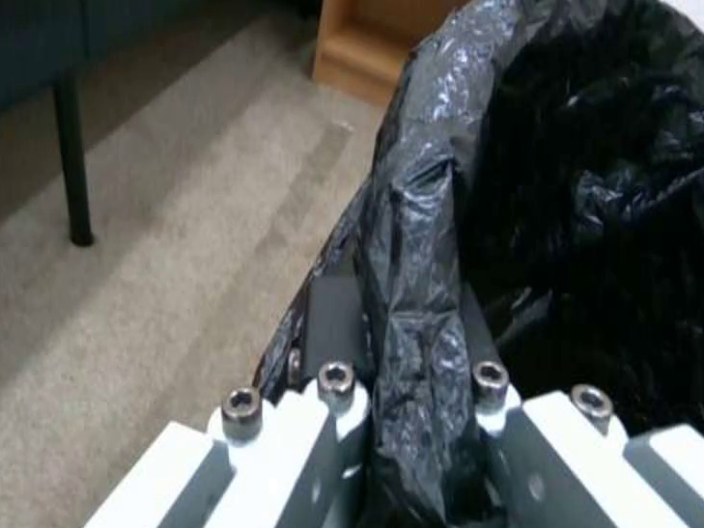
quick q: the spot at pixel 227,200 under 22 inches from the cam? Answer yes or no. No.
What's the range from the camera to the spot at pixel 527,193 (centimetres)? Estimated at 19.9 centimetres.
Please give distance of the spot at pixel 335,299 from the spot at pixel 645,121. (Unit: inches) They're about 5.8 inches apart.
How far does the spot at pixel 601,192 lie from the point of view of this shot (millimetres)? That's 203 millimetres.
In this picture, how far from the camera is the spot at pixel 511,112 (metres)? Roughly 0.167 metres.
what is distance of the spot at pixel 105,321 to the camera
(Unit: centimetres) The depth is 54.3 centimetres.
